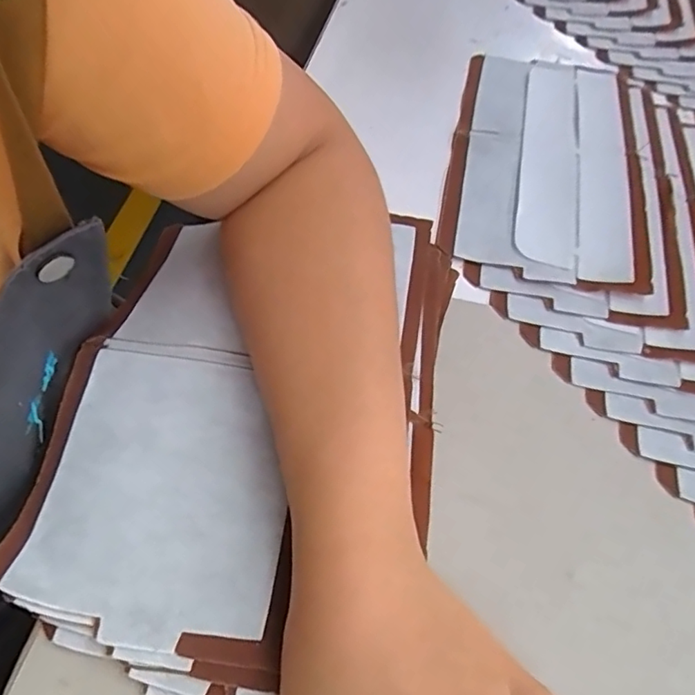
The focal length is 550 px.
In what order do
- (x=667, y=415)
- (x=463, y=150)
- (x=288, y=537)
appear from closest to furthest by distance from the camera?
(x=288, y=537), (x=667, y=415), (x=463, y=150)

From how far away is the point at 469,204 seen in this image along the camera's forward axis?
0.366m

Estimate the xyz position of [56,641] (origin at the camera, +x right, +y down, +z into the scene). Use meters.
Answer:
(-0.114, 0.115, 0.214)

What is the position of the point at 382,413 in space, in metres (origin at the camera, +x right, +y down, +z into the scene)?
(0.015, 0.028, 0.228)

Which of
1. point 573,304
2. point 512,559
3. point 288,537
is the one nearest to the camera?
point 288,537

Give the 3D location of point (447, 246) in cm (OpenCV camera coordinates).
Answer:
(6.2, -6.3, 34.1)

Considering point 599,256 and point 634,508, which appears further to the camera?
point 599,256

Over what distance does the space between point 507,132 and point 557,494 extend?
265 mm

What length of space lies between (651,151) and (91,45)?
0.365 meters

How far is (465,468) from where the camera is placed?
0.274 m

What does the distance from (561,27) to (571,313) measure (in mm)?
334

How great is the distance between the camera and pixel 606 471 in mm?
269

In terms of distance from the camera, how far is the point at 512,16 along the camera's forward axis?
512 millimetres

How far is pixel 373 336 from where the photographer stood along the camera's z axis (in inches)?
9.74

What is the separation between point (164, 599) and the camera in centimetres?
21.9

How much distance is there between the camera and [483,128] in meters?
0.406

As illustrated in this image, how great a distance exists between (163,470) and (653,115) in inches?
16.81

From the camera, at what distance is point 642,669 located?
0.220m

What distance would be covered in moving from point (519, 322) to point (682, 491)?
116mm

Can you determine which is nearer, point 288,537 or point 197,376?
point 288,537

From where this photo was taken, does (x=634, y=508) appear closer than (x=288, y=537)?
No

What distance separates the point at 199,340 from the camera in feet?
0.912

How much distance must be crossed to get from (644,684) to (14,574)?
10.08 inches
